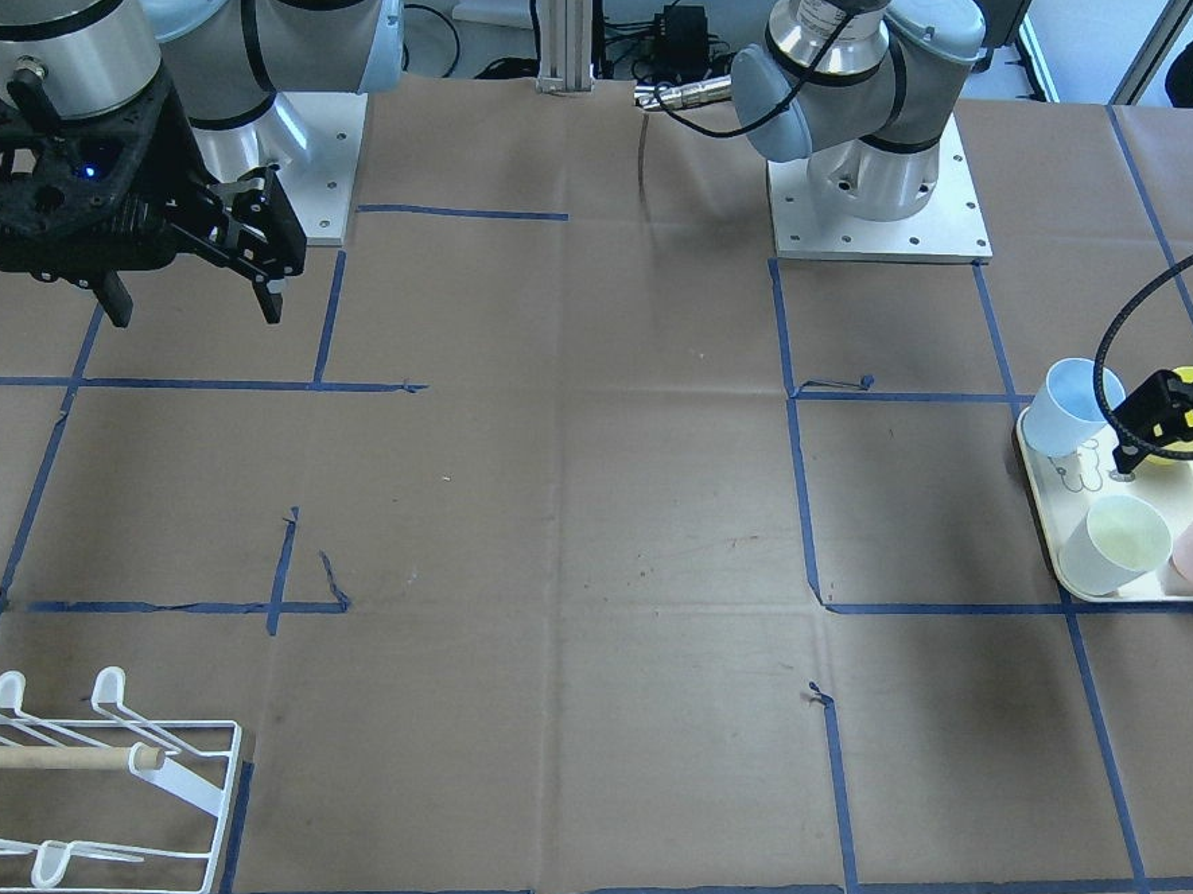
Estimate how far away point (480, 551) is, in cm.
87.4
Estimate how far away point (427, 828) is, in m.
0.752
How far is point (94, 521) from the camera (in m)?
0.871
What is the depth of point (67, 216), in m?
0.412
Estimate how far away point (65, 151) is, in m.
0.422
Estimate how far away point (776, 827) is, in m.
0.767
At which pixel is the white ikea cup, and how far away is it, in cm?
(1120, 539), 84.9 cm
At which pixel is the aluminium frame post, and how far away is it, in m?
(566, 3), 1.091 m
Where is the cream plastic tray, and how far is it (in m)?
(1065, 488), 0.943 m
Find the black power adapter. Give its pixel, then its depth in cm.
(687, 41), 226.9 cm
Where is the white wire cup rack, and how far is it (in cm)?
(15, 801), 74.7 cm
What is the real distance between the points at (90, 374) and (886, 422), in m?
0.816
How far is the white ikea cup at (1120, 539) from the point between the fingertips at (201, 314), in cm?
77.6
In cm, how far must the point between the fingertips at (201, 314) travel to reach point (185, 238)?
8.7
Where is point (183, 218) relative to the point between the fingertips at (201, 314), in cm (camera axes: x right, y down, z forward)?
2.6, -3.9, -7.9
